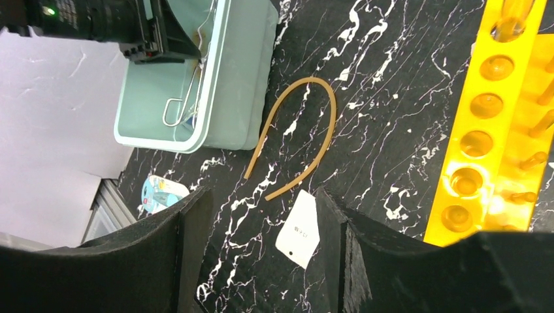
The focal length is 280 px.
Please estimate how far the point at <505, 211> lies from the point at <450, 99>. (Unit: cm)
About 15.9 cm

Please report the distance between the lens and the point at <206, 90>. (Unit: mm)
About 339 mm

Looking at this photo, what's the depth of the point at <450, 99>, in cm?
About 32.2 cm

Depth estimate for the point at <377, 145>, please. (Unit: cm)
About 36.2 cm

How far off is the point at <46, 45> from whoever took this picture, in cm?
About 52.2 cm

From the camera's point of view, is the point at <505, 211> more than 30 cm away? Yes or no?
No

